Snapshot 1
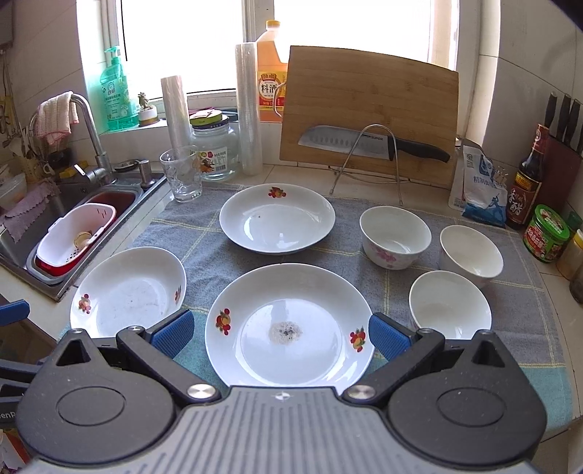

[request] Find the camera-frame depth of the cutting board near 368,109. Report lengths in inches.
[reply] The cutting board near 368,109 sits about 17.9 inches away.
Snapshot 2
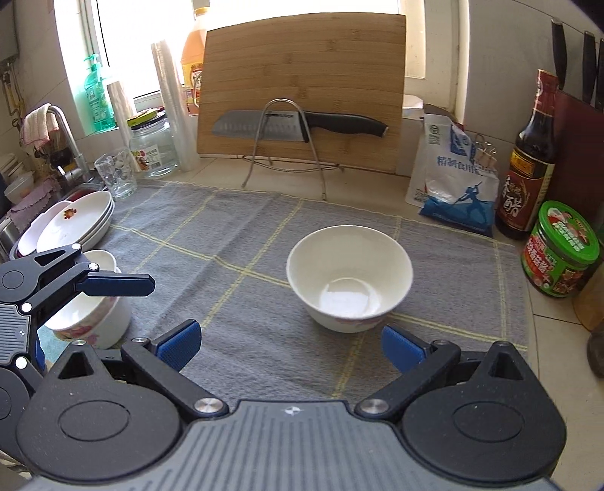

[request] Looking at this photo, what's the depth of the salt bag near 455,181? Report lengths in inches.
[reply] Roughly 12.8 inches.
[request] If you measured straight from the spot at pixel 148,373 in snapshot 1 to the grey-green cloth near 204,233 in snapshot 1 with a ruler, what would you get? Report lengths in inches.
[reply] approx 15.6 inches
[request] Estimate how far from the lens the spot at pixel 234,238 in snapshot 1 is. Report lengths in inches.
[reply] I'd say 15.5 inches.
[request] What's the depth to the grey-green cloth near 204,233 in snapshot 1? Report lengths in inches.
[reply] I'd say 17.4 inches.
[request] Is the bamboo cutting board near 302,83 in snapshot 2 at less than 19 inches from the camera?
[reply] Yes
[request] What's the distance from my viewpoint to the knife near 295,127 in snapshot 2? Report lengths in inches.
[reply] Maybe 15.2 inches.
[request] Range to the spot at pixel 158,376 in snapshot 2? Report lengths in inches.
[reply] Estimated at 2.6 inches.
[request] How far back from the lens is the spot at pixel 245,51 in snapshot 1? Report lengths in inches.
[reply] Roughly 16.4 inches from the viewpoint.
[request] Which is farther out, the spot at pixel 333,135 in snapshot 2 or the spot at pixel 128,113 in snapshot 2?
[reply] Probably the spot at pixel 128,113 in snapshot 2.
